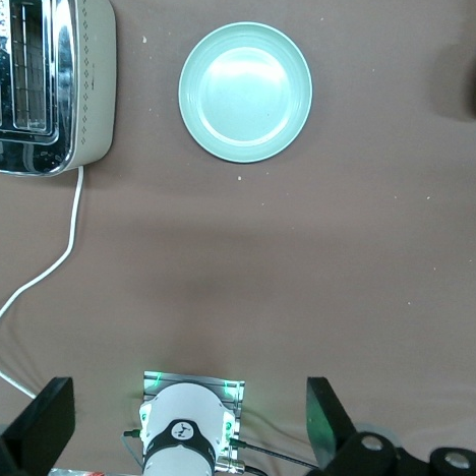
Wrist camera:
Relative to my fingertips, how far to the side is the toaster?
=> left: 21.0 cm
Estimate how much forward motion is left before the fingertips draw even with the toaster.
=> approximately 31.0 cm
